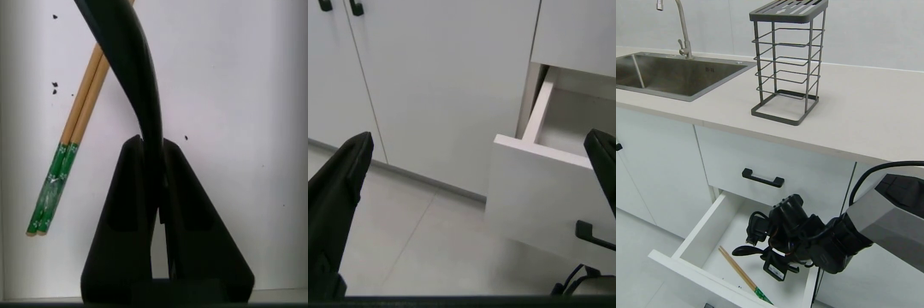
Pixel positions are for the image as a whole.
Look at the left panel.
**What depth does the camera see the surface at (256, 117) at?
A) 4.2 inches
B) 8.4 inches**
B

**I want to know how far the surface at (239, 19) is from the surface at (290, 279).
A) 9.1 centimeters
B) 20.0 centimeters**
B

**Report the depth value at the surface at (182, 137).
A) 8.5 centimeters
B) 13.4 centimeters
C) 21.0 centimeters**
C

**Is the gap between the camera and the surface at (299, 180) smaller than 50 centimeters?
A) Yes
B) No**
A

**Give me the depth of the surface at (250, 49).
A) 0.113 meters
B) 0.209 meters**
B

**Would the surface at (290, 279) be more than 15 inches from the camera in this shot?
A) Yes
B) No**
B

